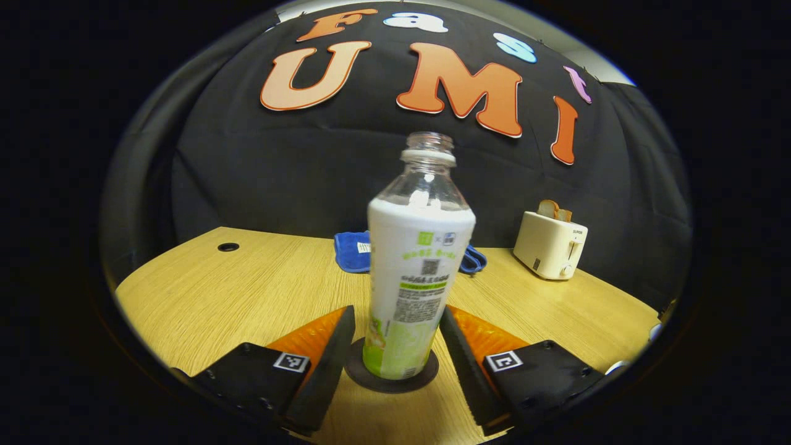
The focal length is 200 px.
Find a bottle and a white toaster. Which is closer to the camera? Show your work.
Bottle: at (421, 218), depth ≈ 7.8 cm
White toaster: at (550, 240), depth ≈ 36.6 cm
Compare the depths: 7.8 < 36.6
Closer to the camera: bottle
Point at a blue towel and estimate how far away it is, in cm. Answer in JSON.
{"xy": [353, 241], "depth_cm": 43.3}
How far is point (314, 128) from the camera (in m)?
0.383
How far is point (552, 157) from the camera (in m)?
0.460
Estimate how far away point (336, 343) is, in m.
0.093
